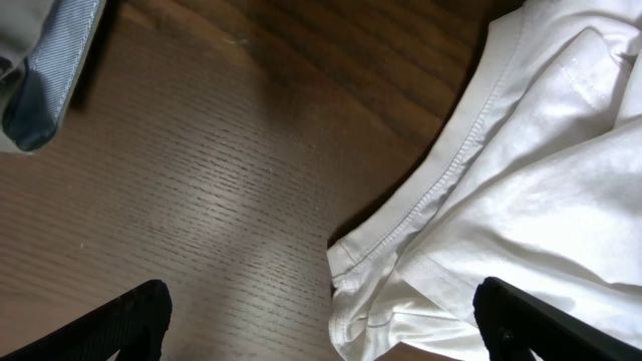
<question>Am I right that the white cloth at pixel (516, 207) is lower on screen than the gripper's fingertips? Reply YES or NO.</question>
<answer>NO</answer>
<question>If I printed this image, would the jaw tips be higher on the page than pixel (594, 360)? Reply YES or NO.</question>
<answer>YES</answer>
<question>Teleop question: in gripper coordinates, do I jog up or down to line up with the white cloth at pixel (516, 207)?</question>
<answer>down</answer>
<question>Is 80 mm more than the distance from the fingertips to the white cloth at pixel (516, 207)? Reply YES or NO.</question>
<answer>NO</answer>
